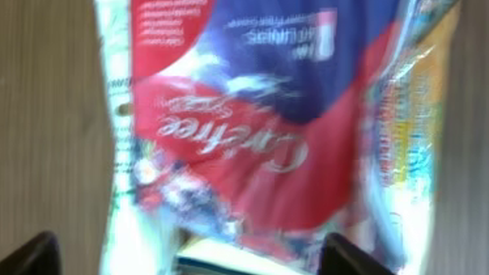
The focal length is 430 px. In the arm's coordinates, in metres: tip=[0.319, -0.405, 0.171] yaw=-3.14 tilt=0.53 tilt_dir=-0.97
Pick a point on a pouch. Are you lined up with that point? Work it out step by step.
Pouch: at (276, 128)
Spot straight below the gripper: (259, 177)
Error right in the picture ~ 0.008 m
Error up in the picture ~ 0.022 m
Picture right, in the arm's axes = (cos(yaw), sin(yaw)) = (cos(-3.14), sin(-3.14)) = (-1.000, -0.002)
Picture up, in the arm's axes = (-sin(yaw), cos(yaw)) = (0.002, -1.000)
Move = error right * picture right + error up * picture up = 0.008 * (-1.000, -0.002) + 0.022 * (0.002, -1.000) = (-0.008, -0.022) m
New position = tip + move = (0.319, -0.405) + (-0.008, -0.022) = (0.311, -0.427) m
Length of the move = sqrt((-0.008)**2 + (-0.022)**2) = 0.023 m
Lined up (within 0.02 m)? 0.023 >= 0.02, so no
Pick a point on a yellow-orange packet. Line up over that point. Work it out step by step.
Yellow-orange packet: at (415, 128)
Spot straight below the gripper: (259, 177)
Error right in the picture ~ 0.071 m
Error up in the picture ~ 0.022 m
Picture right, in the arm's axes = (cos(yaw), sin(yaw)) = (cos(-3.14), sin(-3.14)) = (-1.000, -0.002)
Picture up, in the arm's axes = (-sin(yaw), cos(yaw)) = (0.002, -1.000)
Move = error right * picture right + error up * picture up = 0.071 * (-1.000, -0.002) + 0.022 * (0.002, -1.000) = (-0.071, -0.022) m
New position = tip + move = (0.319, -0.405) + (-0.071, -0.022) = (0.248, -0.427) m
Length of the move = sqrt((-0.071)**2 + (-0.022)**2) = 0.074 m
Lined up to begin with (within 0.02 m)? 0.074 >= 0.02, so no
